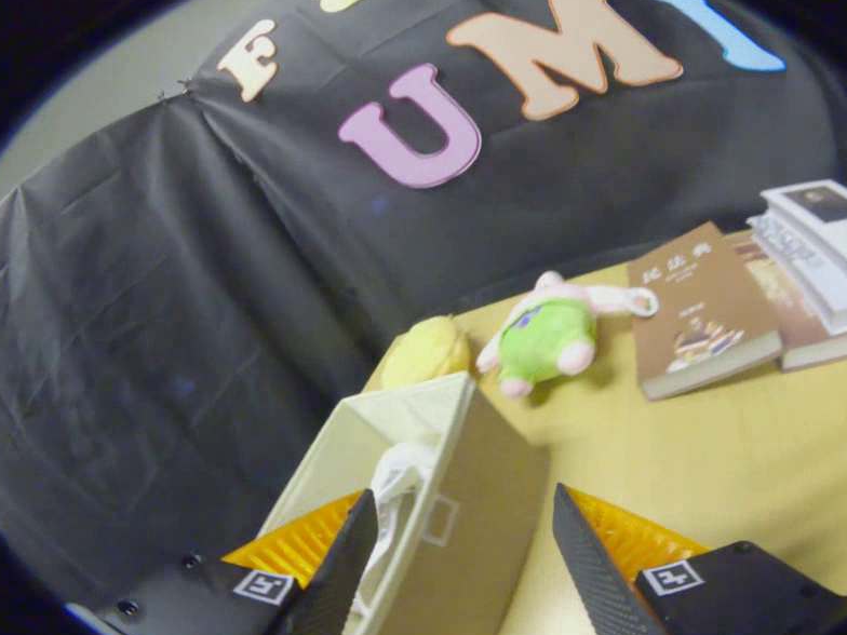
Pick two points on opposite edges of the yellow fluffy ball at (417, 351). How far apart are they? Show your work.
Actual size ≈ 13.8 cm
Opposite edges: (386, 360), (466, 339)
Apparent size = sqrt((466 - 386)^2 + (360 - 339)^2) = 83 px
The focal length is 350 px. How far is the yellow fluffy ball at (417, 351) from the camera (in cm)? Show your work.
Distance = focal length * actual size / apparent size = 350 * 13.8 / 83 = 58.2 cm
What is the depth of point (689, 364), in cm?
30.2
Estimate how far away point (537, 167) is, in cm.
61.8
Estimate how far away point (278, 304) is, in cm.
84.0
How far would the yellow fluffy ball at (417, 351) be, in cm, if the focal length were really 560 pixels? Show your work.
Distance = focal length * actual size / apparent size = 560 * 13.8 / 83 = 93.1 cm
